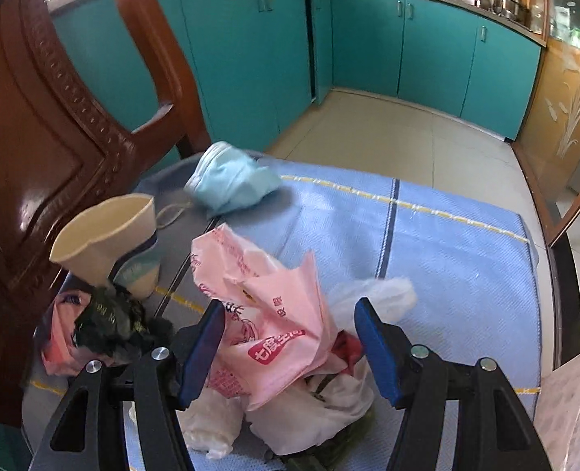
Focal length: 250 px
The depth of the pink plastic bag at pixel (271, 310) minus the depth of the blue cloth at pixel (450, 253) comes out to -8.2cm.
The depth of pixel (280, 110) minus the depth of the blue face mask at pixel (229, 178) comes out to 75.3cm.
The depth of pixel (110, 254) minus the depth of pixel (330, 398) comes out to 4.9cm.
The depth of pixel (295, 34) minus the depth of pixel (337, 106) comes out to -47.3cm.
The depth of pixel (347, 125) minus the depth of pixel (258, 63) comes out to 43.5cm.
